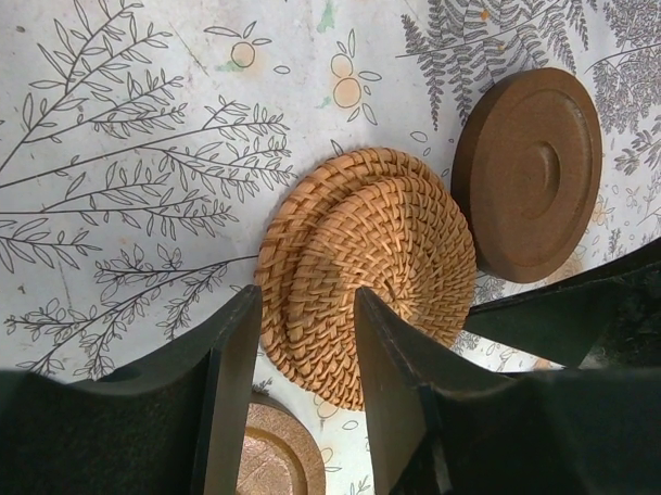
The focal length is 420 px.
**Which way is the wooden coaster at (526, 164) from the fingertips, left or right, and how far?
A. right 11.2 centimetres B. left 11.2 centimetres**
A

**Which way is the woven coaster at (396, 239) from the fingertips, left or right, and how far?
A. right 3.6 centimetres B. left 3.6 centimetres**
A

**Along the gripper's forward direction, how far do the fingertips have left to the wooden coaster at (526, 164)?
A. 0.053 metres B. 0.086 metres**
B

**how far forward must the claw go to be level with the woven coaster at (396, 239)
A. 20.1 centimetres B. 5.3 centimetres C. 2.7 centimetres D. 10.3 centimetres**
C

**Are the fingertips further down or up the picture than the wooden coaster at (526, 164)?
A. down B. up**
A

